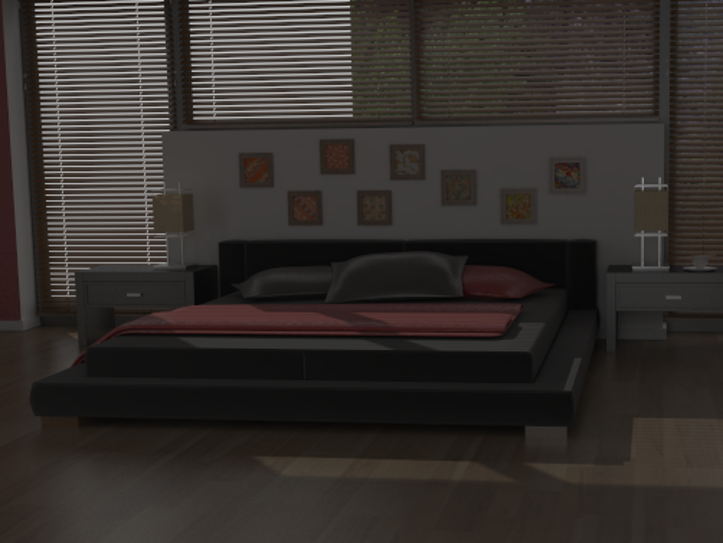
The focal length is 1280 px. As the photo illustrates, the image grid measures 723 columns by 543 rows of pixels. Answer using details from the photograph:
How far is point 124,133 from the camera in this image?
313 inches

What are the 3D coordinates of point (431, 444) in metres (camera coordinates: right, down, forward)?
(0.26, 0.65, 4.78)

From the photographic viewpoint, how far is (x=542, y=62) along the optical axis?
7.39m

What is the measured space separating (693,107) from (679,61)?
0.90ft

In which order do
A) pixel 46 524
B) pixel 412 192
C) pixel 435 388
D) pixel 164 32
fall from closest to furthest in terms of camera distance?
pixel 46 524, pixel 435 388, pixel 412 192, pixel 164 32

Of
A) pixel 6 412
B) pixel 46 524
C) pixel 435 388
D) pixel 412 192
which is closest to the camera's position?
pixel 46 524

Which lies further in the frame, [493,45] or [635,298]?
[493,45]

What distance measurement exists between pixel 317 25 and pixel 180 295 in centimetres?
182

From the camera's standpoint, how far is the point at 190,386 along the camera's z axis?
510cm

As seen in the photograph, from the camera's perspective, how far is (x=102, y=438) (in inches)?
198

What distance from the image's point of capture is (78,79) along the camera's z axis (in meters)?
8.04

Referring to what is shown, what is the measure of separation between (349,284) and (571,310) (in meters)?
1.28

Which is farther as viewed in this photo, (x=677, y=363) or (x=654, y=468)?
(x=677, y=363)

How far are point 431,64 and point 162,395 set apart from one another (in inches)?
123

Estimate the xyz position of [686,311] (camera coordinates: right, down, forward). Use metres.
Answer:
(1.89, 0.23, 7.31)

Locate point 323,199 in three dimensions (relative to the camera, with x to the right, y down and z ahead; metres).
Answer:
(-0.22, -0.41, 7.42)

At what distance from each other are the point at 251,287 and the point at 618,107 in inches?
92.4

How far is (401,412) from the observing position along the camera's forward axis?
491 cm

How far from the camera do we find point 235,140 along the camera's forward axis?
24.6ft

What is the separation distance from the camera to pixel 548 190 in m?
7.12

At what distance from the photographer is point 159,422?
529 cm

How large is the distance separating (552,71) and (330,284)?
185 centimetres

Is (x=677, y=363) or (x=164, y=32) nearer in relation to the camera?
(x=677, y=363)
